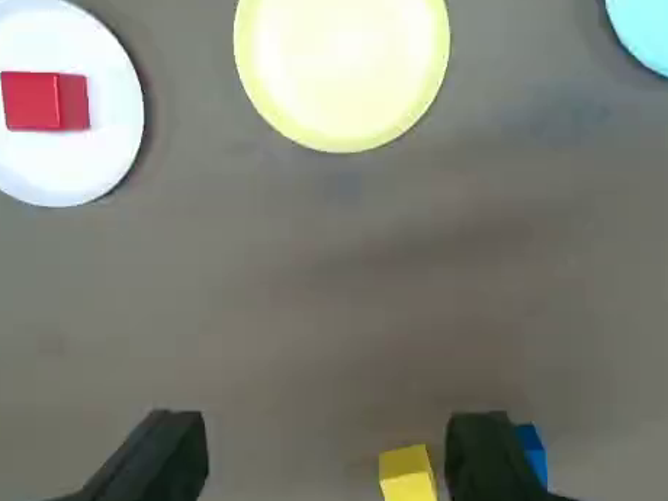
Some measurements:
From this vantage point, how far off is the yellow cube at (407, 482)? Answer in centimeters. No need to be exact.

55

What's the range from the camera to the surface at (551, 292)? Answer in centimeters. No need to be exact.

54

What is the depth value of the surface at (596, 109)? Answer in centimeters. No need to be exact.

49

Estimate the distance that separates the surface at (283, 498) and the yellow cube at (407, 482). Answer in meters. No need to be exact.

0.16

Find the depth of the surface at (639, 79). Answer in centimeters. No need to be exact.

48

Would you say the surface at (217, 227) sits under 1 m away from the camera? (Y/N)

Y

